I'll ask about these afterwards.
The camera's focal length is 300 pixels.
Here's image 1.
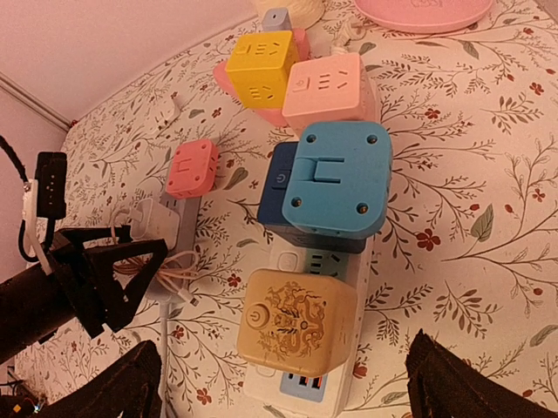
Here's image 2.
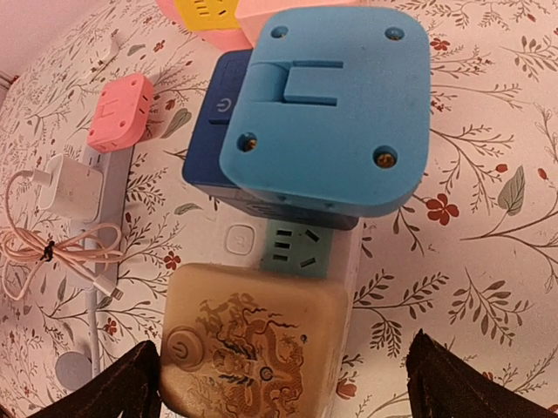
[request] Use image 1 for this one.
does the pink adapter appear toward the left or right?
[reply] Left.
